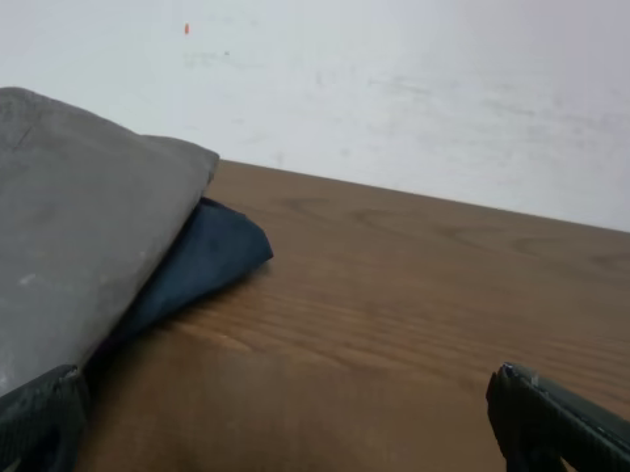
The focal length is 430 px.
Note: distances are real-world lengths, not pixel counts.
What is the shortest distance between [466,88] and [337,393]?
425 mm

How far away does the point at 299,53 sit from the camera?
53.7 centimetres

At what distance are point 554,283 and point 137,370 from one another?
432mm

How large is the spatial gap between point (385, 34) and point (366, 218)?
224 millimetres

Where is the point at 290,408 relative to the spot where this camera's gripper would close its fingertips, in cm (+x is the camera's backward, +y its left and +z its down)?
(-18.6, 1.0, 8.0)

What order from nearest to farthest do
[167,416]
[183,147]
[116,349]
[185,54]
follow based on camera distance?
1. [167,416]
2. [116,349]
3. [183,147]
4. [185,54]

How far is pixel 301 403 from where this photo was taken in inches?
11.28

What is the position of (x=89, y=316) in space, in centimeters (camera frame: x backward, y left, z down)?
(-20.3, 11.1, 4.0)

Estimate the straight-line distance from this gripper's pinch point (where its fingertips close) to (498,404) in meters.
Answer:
0.047

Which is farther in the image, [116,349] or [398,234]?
[398,234]

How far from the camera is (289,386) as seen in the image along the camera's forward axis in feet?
0.971

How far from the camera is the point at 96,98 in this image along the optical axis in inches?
22.66

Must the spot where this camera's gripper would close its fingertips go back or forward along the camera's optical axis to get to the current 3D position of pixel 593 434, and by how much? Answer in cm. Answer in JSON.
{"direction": "back", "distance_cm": 2.8}

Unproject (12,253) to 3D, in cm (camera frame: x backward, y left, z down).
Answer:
(-20.1, 15.0, 0.9)

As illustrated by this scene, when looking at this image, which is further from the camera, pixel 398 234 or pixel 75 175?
pixel 398 234

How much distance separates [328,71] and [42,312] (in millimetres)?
460

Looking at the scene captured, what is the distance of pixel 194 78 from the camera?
55.8 centimetres

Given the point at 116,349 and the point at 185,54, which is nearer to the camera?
the point at 116,349

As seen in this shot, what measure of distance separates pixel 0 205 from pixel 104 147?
0.091 m

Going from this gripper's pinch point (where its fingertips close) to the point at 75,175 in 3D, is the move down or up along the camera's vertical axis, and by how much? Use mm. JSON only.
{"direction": "up", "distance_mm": 74}

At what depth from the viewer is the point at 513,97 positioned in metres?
0.549

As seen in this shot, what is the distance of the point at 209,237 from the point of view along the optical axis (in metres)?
0.335

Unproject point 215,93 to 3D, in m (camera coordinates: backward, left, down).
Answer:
(-0.566, 0.134, -0.191)

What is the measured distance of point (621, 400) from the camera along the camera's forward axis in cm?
34.7

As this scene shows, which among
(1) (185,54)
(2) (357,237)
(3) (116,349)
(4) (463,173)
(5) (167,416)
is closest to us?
(5) (167,416)

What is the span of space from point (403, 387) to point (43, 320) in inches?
9.45

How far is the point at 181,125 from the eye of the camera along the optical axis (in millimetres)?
588
